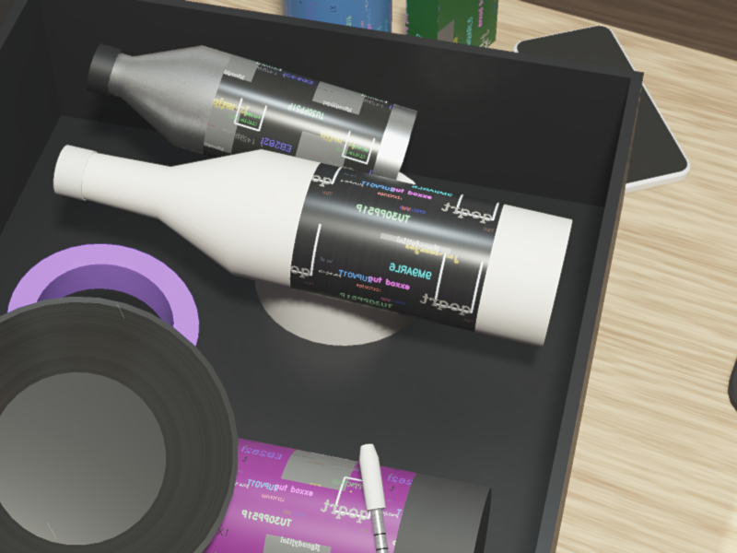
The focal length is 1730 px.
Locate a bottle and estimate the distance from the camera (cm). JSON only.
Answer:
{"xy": [345, 235], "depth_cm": 97.9}

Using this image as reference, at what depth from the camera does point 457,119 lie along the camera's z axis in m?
1.123

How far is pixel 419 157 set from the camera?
1157 millimetres

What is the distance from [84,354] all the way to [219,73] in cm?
21.9

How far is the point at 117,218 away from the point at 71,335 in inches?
9.89

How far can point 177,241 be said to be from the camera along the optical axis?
1.132 metres

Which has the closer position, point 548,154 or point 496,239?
point 496,239

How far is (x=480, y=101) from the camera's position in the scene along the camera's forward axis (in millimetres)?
1106

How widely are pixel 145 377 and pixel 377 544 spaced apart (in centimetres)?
15.1

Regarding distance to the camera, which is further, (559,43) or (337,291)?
(559,43)

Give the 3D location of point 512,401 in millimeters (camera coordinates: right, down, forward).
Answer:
(87, 75, 1047)

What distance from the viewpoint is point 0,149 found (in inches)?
43.67

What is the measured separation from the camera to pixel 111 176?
1016 mm

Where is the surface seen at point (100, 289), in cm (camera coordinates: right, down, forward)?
(-17.1, 0.9, 110.5)

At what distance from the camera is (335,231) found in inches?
38.55

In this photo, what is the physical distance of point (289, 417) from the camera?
104.0 cm

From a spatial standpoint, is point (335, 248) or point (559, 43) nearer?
point (335, 248)

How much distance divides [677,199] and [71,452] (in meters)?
0.469
